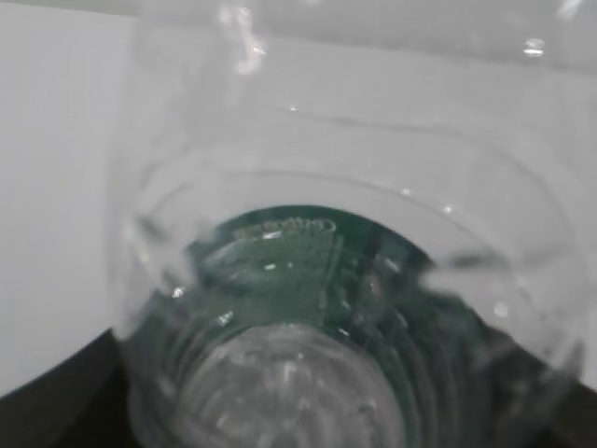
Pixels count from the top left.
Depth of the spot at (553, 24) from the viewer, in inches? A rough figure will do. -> Around 14 inches
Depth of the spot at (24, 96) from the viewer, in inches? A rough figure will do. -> Around 10 inches
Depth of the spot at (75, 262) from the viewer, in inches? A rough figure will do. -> Around 7 inches
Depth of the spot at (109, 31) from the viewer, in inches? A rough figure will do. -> Around 13 inches
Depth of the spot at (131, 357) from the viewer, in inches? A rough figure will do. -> Around 3 inches
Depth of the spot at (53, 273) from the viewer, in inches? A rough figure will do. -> Around 7 inches
